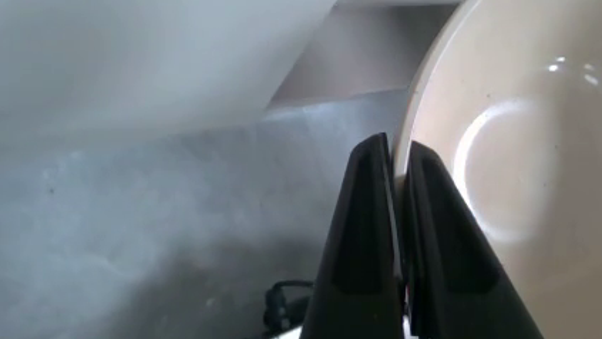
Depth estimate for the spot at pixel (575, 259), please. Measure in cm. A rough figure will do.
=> ~16 cm.
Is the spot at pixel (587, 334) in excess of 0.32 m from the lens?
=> No.
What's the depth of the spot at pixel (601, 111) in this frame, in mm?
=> ~156 mm.
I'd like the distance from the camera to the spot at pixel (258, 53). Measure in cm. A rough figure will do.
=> ~47 cm.
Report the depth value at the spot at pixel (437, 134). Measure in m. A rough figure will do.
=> ~0.15 m.
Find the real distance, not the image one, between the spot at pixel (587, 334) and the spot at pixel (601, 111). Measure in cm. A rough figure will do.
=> ~8 cm.
